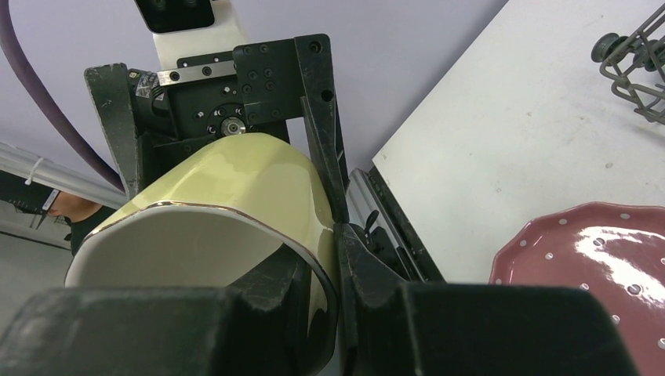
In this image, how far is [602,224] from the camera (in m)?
0.308

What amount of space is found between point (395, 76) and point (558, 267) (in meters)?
0.466

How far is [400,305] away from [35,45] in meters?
0.696

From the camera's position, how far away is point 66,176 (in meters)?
0.600

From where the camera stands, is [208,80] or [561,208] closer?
[208,80]

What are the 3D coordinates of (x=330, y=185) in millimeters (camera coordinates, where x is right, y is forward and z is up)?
(0, 174, 1)

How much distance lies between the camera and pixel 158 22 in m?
0.205

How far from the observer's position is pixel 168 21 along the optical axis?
0.207 meters

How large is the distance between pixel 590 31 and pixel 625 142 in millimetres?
187

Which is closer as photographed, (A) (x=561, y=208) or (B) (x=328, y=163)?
(B) (x=328, y=163)

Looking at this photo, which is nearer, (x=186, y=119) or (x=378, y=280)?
(x=378, y=280)

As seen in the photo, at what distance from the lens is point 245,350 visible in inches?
1.74

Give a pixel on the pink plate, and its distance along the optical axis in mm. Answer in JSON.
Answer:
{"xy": [597, 258], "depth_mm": 304}

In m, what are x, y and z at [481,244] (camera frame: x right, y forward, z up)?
(0.205, 0.458, -0.078)

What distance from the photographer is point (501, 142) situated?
19.74 inches

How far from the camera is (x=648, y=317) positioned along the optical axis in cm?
26.7

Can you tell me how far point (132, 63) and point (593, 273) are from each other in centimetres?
67.9

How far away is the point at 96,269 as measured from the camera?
10.3 cm
